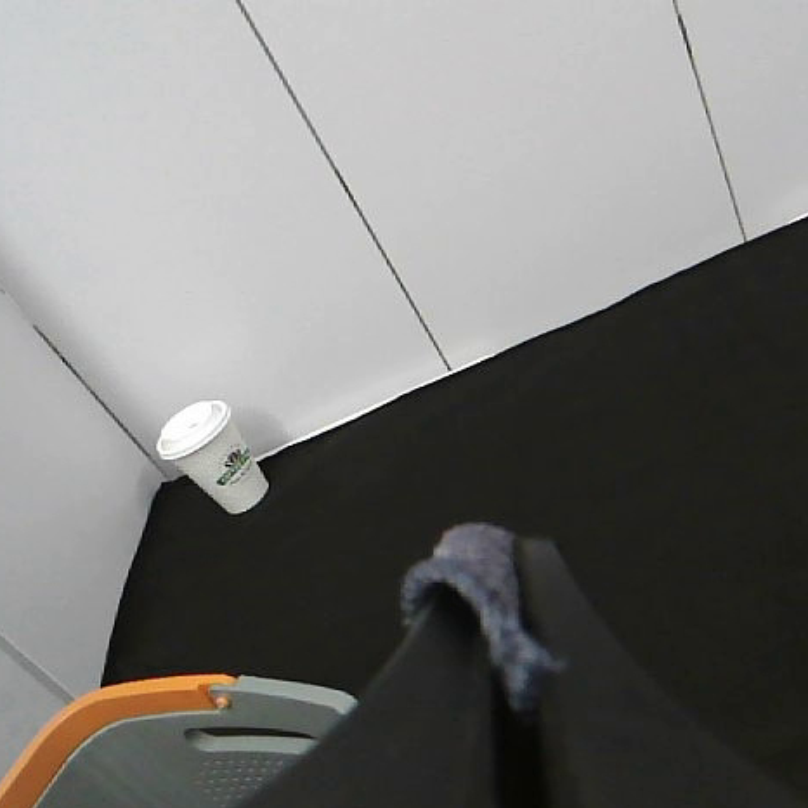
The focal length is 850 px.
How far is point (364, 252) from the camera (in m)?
1.011
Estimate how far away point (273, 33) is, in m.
0.877
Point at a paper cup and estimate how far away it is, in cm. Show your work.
Pixel: (202, 443)
Opposite edges: (177, 414), (261, 497)
Size in pixels = √((261 - 177)² + (497 - 414)²) = 118 px
True size ≈ 13.8 cm
Distance = focal length · true size / size in pixels = 850 · 13.8 / 118 = 99.4 cm
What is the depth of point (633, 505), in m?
0.764
